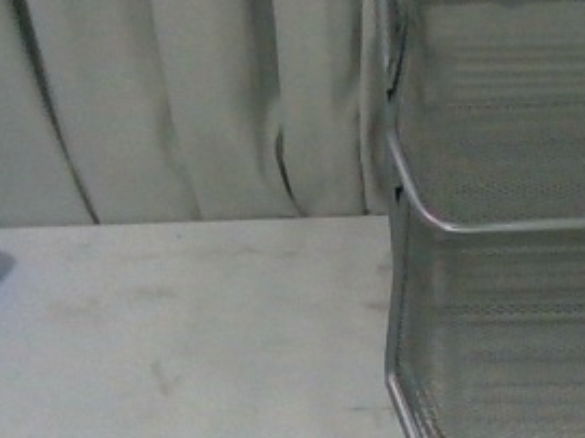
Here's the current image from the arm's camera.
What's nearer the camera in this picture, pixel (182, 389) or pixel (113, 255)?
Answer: pixel (182, 389)
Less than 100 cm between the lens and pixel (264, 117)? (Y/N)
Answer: Y
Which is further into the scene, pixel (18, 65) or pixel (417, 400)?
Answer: pixel (18, 65)
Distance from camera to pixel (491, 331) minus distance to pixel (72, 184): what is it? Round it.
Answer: approx. -19 cm
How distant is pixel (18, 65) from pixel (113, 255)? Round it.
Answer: approx. 16 cm
